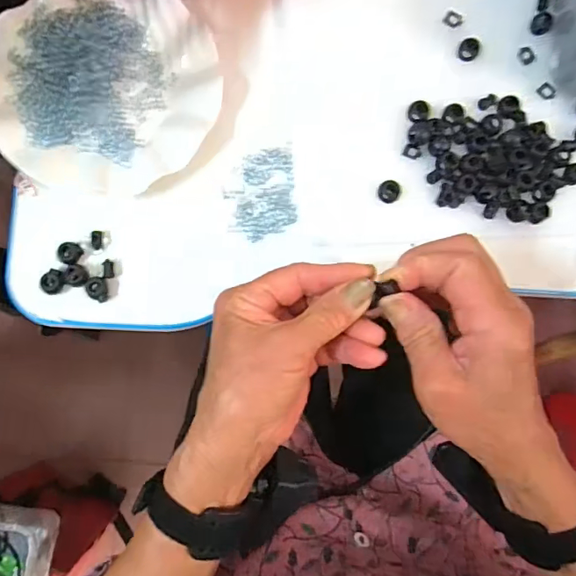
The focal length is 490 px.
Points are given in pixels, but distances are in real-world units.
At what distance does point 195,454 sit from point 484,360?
0.159 metres

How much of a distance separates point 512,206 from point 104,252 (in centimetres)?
32.3

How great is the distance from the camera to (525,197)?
16.30 inches

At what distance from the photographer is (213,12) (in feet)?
1.404

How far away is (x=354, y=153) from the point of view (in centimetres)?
41.6

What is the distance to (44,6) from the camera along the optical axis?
389 millimetres

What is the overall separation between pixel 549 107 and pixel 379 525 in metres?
0.367

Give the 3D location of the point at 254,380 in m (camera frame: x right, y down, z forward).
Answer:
(-0.018, 0.048, 0.252)

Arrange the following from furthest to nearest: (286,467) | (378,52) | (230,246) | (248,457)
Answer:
(378,52) → (230,246) → (286,467) → (248,457)

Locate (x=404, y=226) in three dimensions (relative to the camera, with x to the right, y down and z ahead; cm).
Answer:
(8.9, -4.8, 39.9)

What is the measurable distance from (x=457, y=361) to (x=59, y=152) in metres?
0.320

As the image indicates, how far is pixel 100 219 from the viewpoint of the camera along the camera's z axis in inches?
14.69

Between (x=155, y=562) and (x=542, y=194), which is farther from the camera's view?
(x=542, y=194)

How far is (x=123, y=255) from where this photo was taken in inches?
14.81

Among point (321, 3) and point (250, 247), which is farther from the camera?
point (321, 3)

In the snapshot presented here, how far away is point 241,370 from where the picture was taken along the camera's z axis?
25.4cm

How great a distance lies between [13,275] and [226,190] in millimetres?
178

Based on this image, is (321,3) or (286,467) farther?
(321,3)

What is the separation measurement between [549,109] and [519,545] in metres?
0.336

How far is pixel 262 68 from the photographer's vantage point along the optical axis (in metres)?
0.425

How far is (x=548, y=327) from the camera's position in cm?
89.6

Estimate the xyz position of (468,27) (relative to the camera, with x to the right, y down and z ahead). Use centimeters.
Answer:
(15.2, -22.2, 45.1)

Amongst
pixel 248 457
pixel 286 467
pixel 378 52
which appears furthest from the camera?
pixel 378 52
